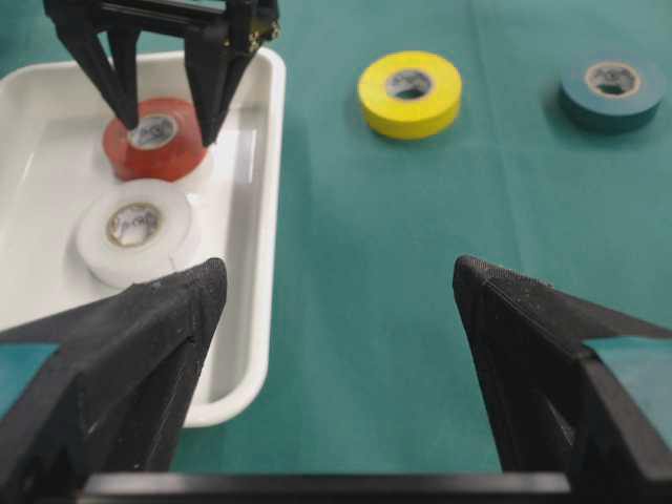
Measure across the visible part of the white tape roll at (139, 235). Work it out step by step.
Actual size ≈ 7.9 cm
Edge pixels: (78, 252), (194, 212)
Size in pixels = √((194 - 78)² + (252 - 212)²) = 123 px
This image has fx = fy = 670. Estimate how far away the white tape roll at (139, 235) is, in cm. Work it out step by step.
Depth = focal length × actual size / size in pixels = 670 × 7.9 / 123 = 43.0 cm
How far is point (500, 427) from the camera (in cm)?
13.2
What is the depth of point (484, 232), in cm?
43.7
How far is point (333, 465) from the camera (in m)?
0.357
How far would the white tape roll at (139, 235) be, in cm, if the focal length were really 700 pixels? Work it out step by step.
Depth = focal length × actual size / size in pixels = 700 × 7.9 / 123 = 45.0 cm
